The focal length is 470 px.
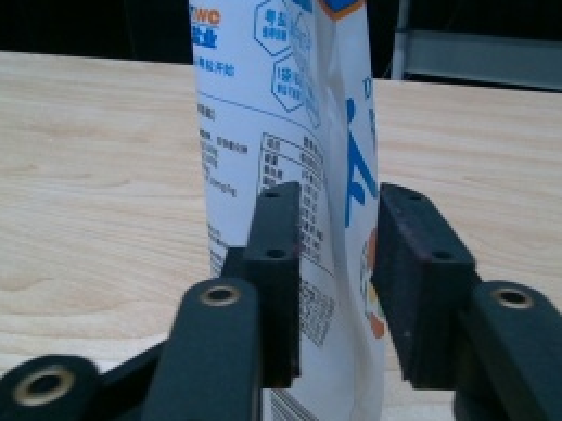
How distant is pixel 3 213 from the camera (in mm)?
301

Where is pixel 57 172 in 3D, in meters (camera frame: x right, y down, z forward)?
(-0.158, -0.027, 0.340)

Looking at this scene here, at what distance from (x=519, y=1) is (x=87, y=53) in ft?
4.214

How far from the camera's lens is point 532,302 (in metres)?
0.069

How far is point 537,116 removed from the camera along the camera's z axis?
1.222 feet

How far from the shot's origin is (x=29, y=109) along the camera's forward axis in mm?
440

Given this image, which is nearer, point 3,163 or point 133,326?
point 133,326

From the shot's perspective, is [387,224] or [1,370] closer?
[387,224]

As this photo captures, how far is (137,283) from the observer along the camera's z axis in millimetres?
241

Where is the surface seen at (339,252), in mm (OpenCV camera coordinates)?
(13, 9, 105)

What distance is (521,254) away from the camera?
0.788 feet

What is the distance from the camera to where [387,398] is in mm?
180

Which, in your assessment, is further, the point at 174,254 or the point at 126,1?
the point at 126,1

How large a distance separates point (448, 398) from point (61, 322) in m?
0.173

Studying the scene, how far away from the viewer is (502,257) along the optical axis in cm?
24.0

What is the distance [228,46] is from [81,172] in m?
0.268

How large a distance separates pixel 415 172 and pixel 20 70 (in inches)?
18.19

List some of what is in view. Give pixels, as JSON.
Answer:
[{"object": "bag", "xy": [287, 100]}]
